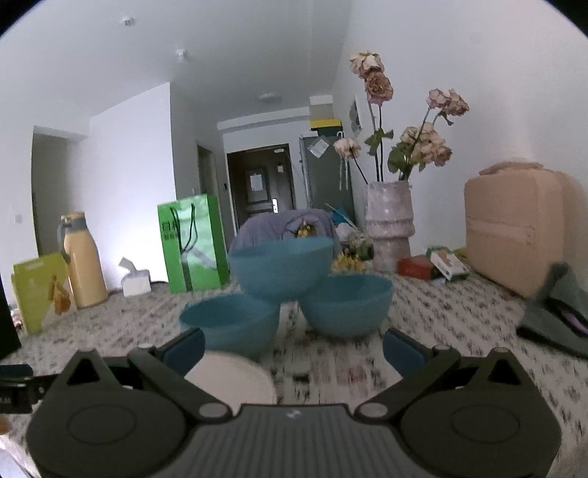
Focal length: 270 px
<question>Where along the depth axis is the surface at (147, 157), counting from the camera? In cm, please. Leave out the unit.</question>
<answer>276.8</answer>
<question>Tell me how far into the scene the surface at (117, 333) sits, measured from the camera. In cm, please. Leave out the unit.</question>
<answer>49.9</answer>
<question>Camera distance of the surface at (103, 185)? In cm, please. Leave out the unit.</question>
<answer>285.2</answer>
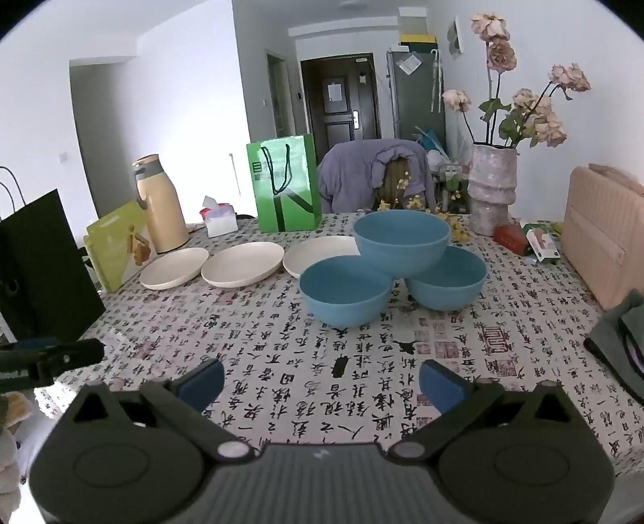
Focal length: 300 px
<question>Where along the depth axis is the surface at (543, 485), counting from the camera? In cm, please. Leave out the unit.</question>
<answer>3.6</answer>
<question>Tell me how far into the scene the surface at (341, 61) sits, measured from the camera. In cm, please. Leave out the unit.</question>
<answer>393.4</answer>
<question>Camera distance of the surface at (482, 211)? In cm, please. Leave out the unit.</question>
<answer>69.7</answer>
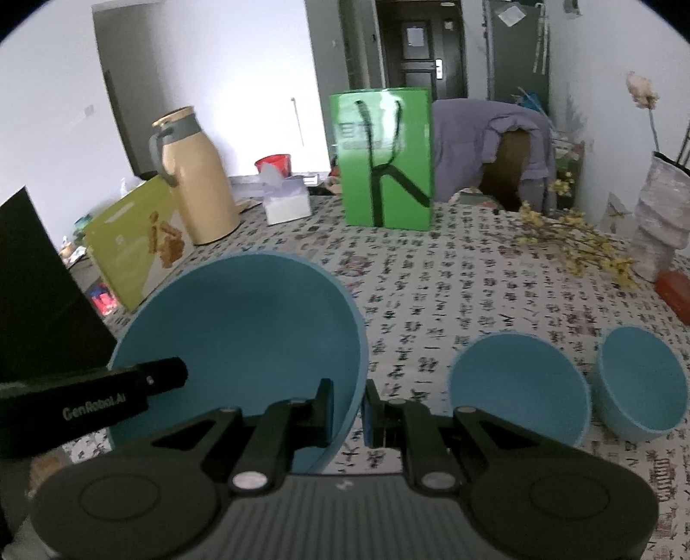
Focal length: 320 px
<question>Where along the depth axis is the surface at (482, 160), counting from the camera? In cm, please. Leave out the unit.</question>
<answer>102.0</answer>
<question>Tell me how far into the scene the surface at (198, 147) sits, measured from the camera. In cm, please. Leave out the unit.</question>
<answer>57.0</answer>
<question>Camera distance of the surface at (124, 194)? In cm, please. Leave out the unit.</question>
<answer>186.5</answer>
